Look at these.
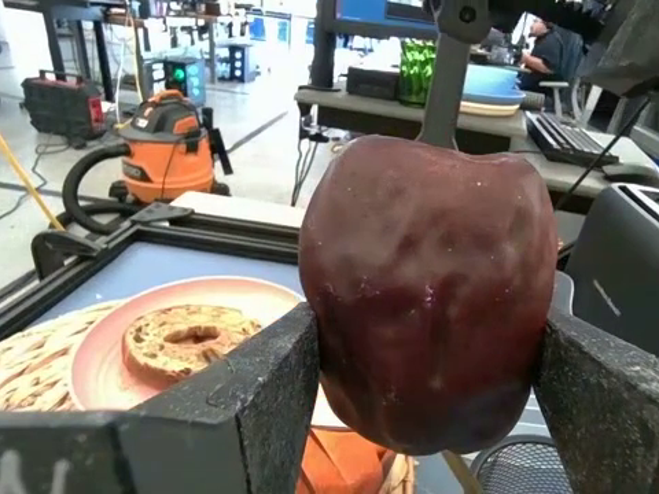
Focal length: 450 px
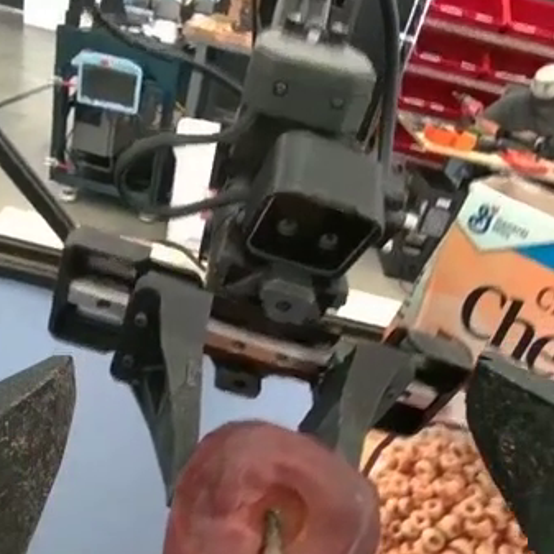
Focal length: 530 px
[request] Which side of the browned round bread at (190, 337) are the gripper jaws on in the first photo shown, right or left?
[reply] right
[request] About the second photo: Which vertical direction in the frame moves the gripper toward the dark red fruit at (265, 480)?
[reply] down
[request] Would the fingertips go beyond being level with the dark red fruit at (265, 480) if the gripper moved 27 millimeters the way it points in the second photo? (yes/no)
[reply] yes
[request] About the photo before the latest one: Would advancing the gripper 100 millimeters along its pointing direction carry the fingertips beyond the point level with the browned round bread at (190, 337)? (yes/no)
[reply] no
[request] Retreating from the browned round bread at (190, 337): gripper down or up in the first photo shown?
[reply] up
